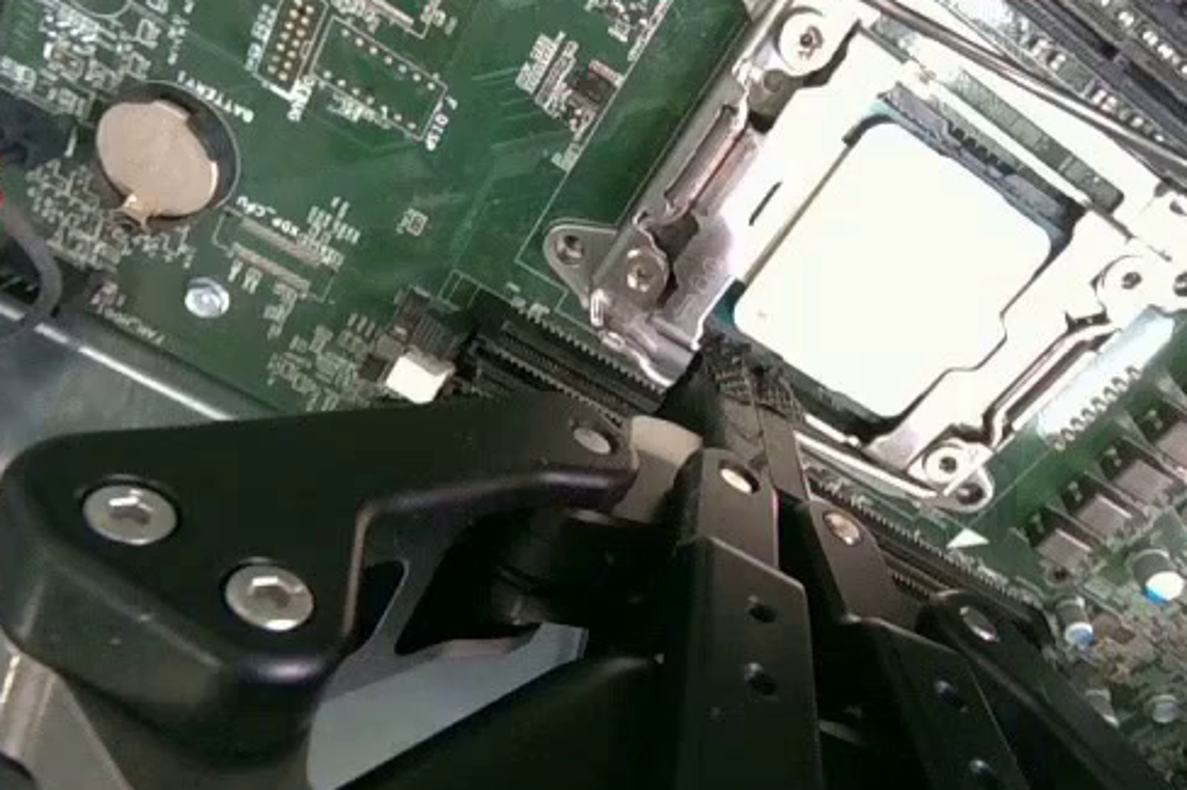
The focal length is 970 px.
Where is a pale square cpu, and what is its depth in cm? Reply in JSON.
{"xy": [901, 275], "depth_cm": 16.3}
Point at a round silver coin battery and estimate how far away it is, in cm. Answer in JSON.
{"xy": [154, 156], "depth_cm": 15.9}
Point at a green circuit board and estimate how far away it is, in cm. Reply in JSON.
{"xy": [378, 156], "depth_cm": 16.3}
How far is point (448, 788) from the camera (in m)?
0.067
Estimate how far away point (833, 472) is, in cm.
19.6
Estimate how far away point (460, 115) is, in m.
0.159
